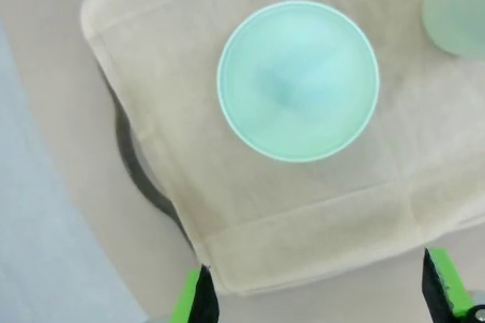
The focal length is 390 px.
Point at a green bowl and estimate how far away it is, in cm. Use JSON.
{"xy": [299, 81], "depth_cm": 28.8}
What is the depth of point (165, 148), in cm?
32.5
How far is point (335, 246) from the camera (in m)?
0.335
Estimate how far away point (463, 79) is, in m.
0.301
